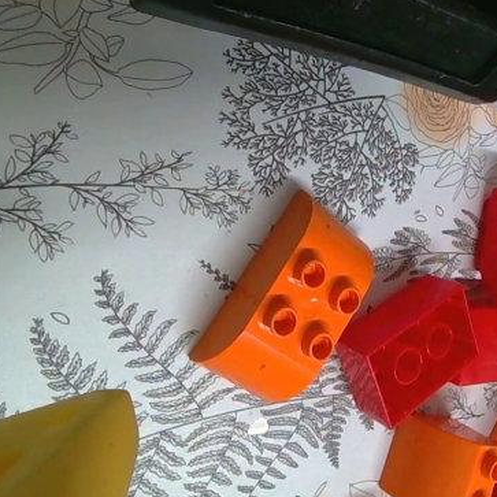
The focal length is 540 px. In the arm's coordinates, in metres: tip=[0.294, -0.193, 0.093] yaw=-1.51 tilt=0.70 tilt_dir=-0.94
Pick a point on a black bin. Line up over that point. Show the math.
Black bin: pixel (295, 10)
Where the gripper would land: (179, 313)
Error right in the image ≈ 0.020 m
Error up in the image ≈ 0.082 m
Image right, in the arm's axes = (cos(yaw), sin(yaw)) = (cos(-1.51), sin(-1.51)) = (0.061, -0.998)
Image up, in the arm's axes = (-sin(yaw), cos(yaw)) = (0.998, 0.061)
Move = error right · image right + error up · image up = 0.020 · (0.061, -0.998) + 0.082 · (0.998, 0.061) = (0.083, -0.015) m
Goal = tip + move = (0.294, -0.193) + (0.083, -0.015) = (0.377, -0.208) m
Length of the move = √(0.083² + (-0.015)²) = 0.084 m
Already lined up (within 0.02 m)? 0.084 ≥ 0.02, so no
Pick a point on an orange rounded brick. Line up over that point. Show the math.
Orange rounded brick: pixel (286, 299)
Where the gripper would land: (179, 313)
Error right in the image ≈ 0.025 m
Error up in the image ≈ 0.004 m
Image right, in the arm's axes = (cos(yaw), sin(yaw)) = (cos(-1.51), sin(-1.51)) = (0.061, -0.998)
Image up, in the arm's axes = (-sin(yaw), cos(yaw)) = (0.998, 0.061)
Move = error right · image right + error up · image up = 0.025 · (0.061, -0.998) + 0.004 · (0.998, 0.061) = (0.006, -0.025) m
Goal = tip + move = (0.294, -0.193) + (0.006, -0.025) = (0.300, -0.218) m
Length of the move = √(0.006² + (-0.025)²) = 0.026 m
Already lined up (within 0.02 m)? 0.026 ≥ 0.02, so no
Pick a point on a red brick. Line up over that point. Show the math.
Red brick: pixel (416, 345)
Where the gripper would land: (179, 313)
Error right in the image ≈ 0.078 m
Error up in the image ≈ -0.021 m
Image right, in the arm's axes = (cos(yaw), sin(yaw)) = (cos(-1.51), sin(-1.51)) = (0.061, -0.998)
Image up, in the arm's axes = (-sin(yaw), cos(yaw)) = (0.998, 0.061)
Move = error right · image right + error up · image up = 0.078 · (0.061, -0.998) + (-0.021) · (0.998, 0.061) = (-0.016, -0.079) m
Goal = tip + move = (0.294, -0.193) + (-0.016, -0.079) = (0.278, -0.272) m
Length of the move = √((-0.016)² + (-0.079)²) = 0.081 m
Already lined up (within 0.02 m)? 0.081 ≥ 0.02, so no
